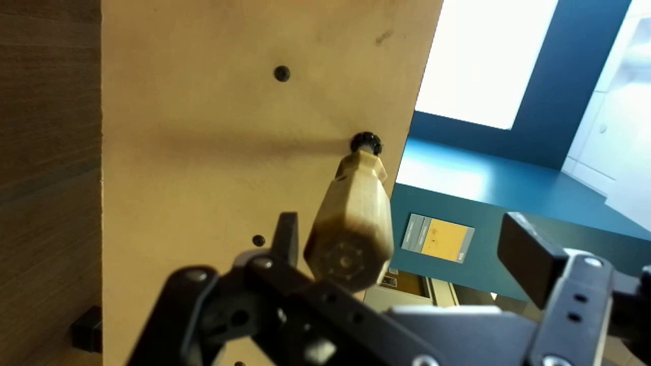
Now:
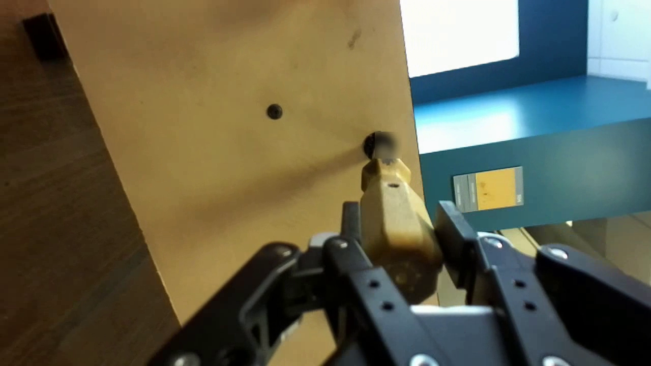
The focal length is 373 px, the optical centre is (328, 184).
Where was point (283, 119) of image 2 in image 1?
[287, 84]
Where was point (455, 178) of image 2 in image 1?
[413, 215]
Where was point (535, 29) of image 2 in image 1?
[533, 113]
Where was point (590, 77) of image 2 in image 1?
[562, 174]
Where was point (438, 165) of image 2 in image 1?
[403, 198]
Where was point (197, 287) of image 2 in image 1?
[136, 213]
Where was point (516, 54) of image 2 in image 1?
[509, 127]
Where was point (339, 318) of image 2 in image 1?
on the gripper
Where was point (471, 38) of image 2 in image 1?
[476, 97]
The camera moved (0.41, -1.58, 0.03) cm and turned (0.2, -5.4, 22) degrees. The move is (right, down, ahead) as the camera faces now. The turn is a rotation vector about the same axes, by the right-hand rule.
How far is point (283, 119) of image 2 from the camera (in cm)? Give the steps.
Match in image 1: (287, 84)
Lens distortion: small
Corrected for the turn = (287, 84) rotated by (-0.2, 5.4, -22) degrees = (288, 102)
Disparity in y = 102 - 119 = -17 px
Pixels from centre = 102 - 184 = -82 px
Depth = (focal length * move down - pixels from centre * move ahead) / disparity = (373 * (-1.58) - (-82) * 0.03) / (-17) = (-589.34 - (-2.46)) / (-17) = -586.88 / (-17) = 34.5 cm
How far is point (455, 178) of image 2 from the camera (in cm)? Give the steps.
Match in image 1: (413, 215)
Lens distortion: small
Corrected for the turn = (413, 215) rotated by (-0.2, 5.4, -22) degrees = (456, 175)
Disparity in y = 175 - 178 = -3 px, too small to triangulate
Estimated depth ≈ 220.1 cm
